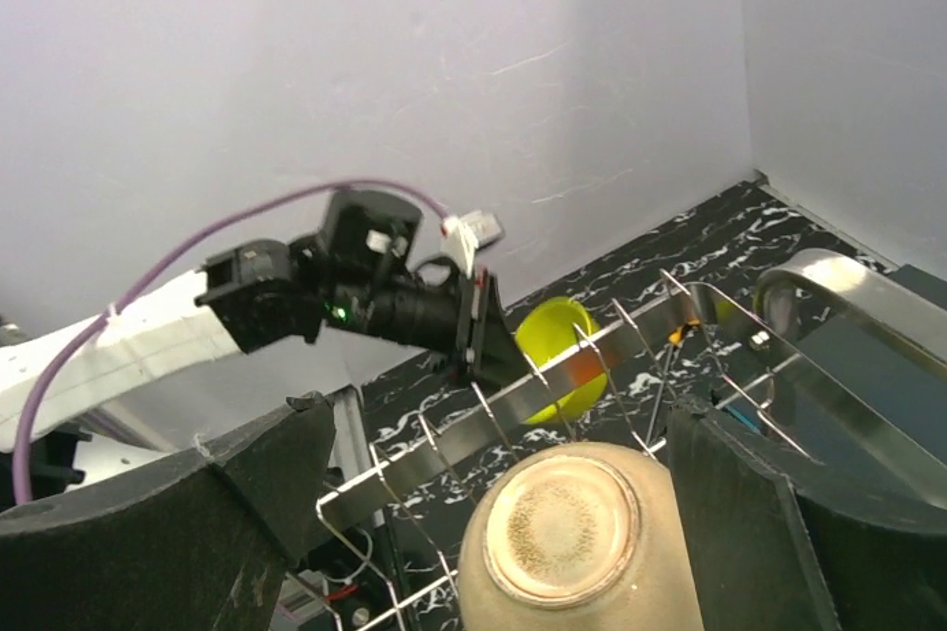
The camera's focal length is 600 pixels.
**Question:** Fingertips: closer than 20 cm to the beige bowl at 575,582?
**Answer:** Yes

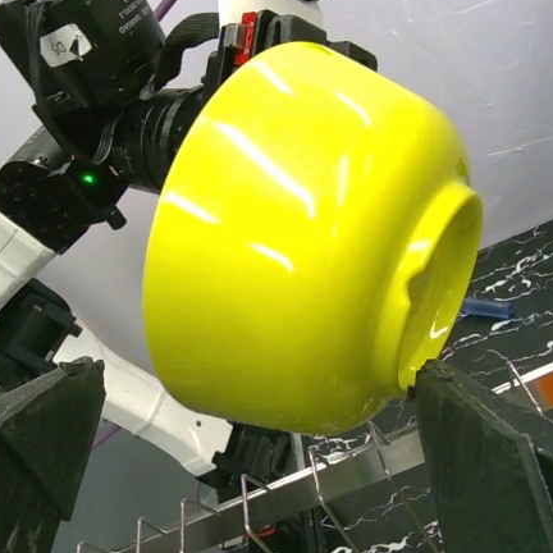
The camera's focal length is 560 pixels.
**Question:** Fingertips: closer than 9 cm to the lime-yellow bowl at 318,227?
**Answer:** Yes

